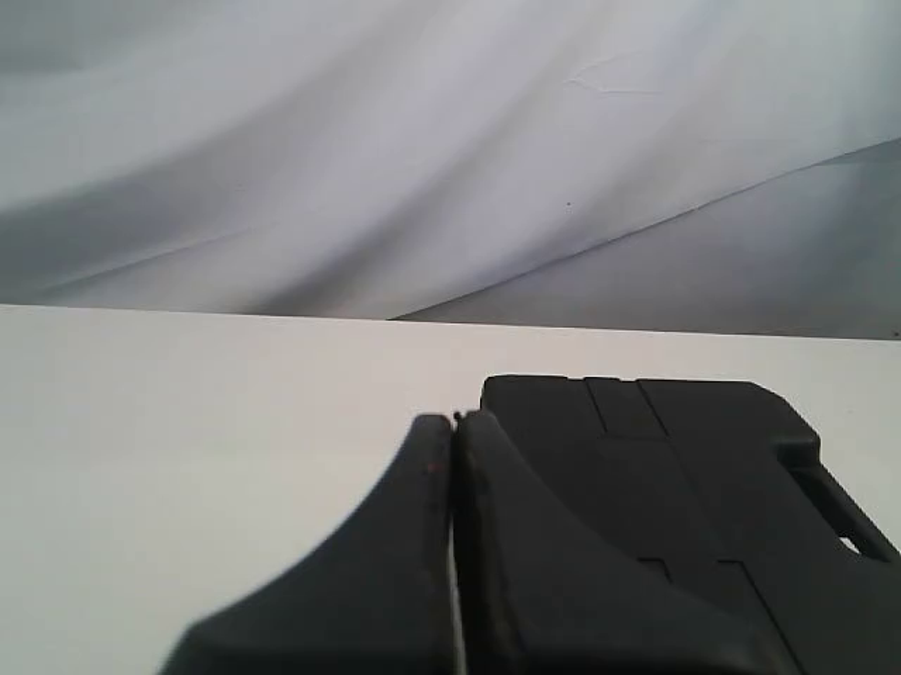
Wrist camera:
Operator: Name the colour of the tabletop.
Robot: White
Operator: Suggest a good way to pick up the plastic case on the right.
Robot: Grip it by its handle
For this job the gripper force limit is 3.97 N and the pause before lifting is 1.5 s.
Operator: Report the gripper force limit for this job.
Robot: 3.97 N
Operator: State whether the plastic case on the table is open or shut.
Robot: The case is shut.
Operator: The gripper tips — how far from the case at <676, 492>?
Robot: 11.1 in
